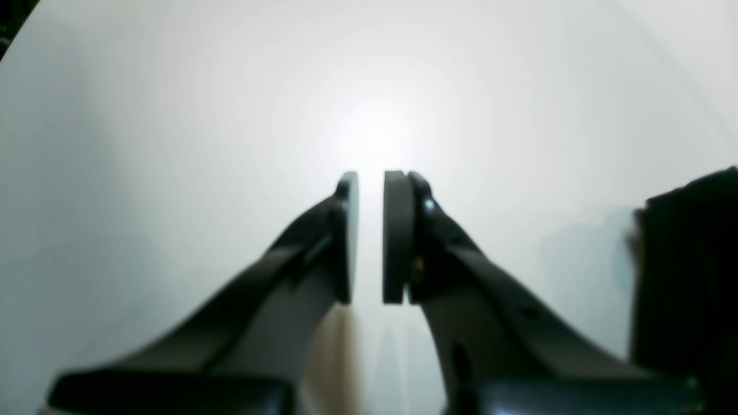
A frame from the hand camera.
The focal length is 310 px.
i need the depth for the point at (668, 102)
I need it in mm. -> 249 mm
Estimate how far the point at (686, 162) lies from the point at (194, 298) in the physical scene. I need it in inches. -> 13.9 in
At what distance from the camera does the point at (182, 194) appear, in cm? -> 18.5 cm
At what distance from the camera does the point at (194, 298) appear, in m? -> 0.170 m
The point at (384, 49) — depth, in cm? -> 23.1 cm
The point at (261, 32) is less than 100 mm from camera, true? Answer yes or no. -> no
